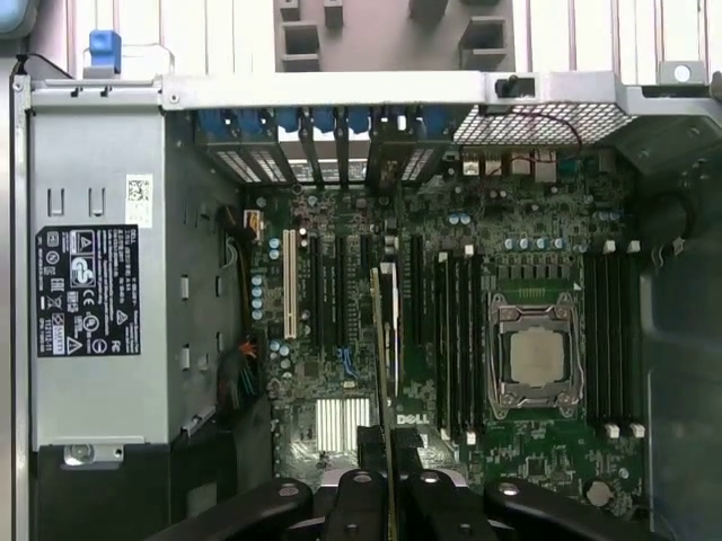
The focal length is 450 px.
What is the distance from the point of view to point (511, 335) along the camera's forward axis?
362 mm

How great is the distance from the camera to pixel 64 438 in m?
0.21

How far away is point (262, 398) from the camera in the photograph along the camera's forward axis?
32.2 cm

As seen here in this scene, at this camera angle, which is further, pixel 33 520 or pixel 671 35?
pixel 671 35

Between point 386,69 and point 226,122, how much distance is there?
184mm

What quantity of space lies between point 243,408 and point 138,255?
12.5cm

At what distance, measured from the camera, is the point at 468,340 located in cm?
36.4

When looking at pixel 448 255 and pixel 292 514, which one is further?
pixel 448 255

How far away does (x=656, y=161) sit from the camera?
0.30m

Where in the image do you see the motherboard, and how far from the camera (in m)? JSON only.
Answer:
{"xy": [305, 389], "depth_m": 0.364}

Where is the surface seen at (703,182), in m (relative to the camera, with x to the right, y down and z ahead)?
(0.235, -0.064, 0.302)

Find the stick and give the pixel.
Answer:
[379,329]

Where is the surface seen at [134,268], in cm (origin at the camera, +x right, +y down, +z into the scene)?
(-11.1, -0.4, 21.8)

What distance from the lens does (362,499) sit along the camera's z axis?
10.4 centimetres

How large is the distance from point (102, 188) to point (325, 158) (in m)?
0.14

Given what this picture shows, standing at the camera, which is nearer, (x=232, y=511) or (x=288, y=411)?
(x=232, y=511)

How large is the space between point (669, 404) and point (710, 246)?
126 millimetres

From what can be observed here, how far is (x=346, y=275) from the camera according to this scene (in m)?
0.36

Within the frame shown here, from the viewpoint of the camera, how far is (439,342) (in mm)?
366
